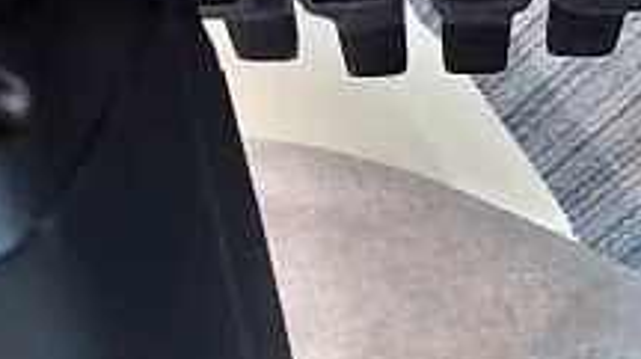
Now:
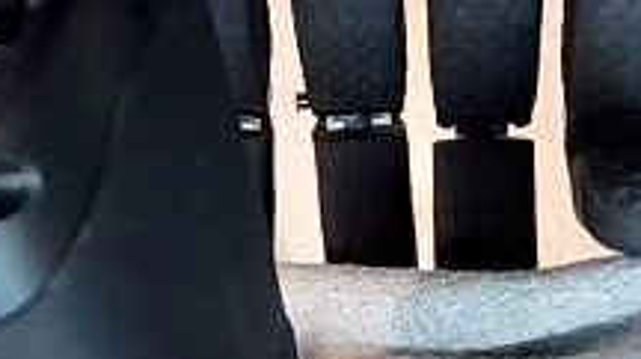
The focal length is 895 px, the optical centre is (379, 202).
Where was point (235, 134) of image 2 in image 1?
on the gripper
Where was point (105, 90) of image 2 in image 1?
on the gripper
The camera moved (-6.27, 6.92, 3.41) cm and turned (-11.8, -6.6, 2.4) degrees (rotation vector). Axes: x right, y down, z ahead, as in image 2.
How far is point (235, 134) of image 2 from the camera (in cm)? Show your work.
Match in image 1: it moves with the camera, so can't triangulate
Estimated depth ≈ 7.2 cm
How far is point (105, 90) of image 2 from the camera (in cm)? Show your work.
Match in image 1: it moves with the camera, so can't triangulate
Estimated depth ≈ 5.4 cm
